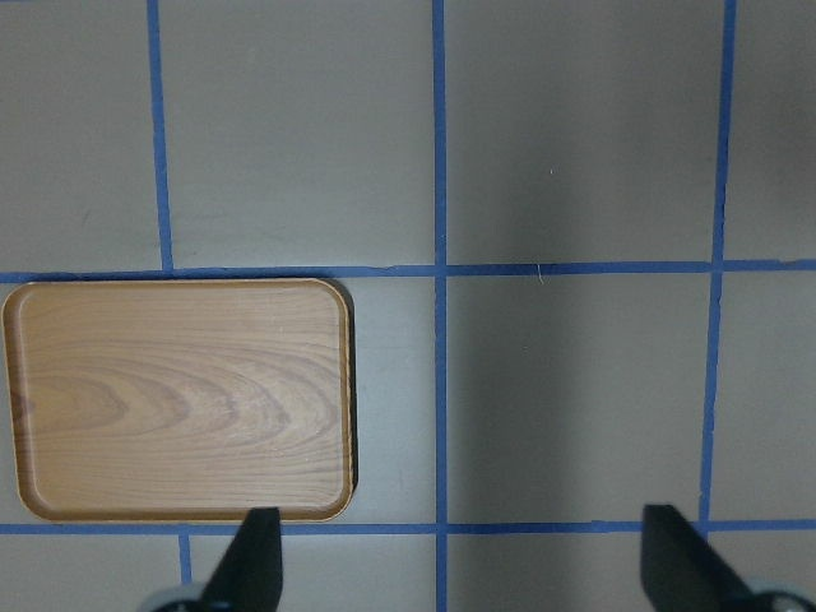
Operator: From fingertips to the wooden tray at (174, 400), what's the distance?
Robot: 44.4 centimeters
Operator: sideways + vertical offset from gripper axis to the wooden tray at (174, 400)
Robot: 23.0 centimeters left / 6.7 centimeters down
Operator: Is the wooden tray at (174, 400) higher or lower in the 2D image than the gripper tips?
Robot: higher
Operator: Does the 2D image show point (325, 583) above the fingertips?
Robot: no
